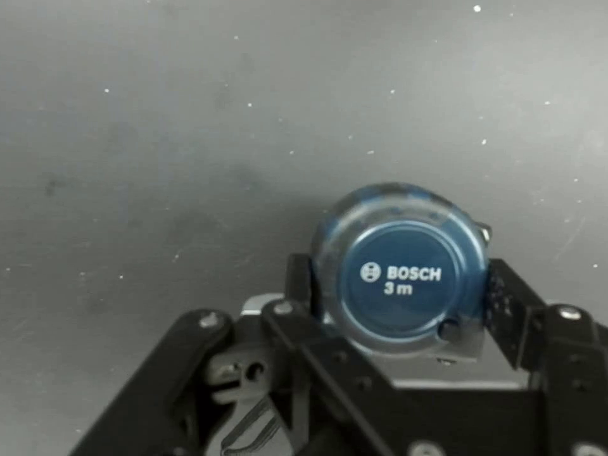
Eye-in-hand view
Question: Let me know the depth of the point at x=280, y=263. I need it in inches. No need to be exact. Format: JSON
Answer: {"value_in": 9}

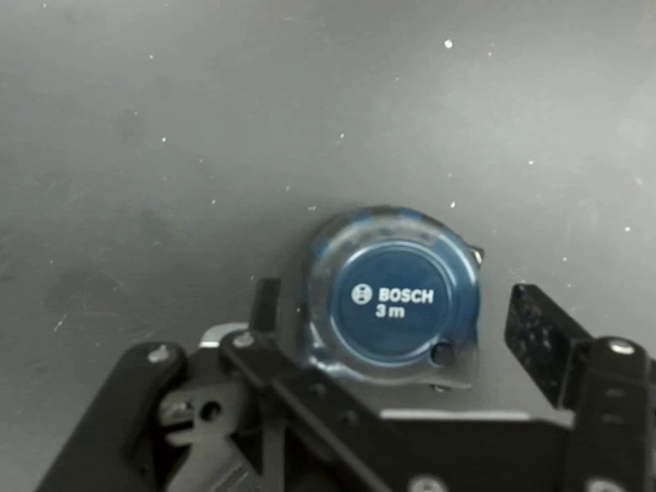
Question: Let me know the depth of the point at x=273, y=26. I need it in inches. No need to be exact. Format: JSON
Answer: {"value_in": 7}

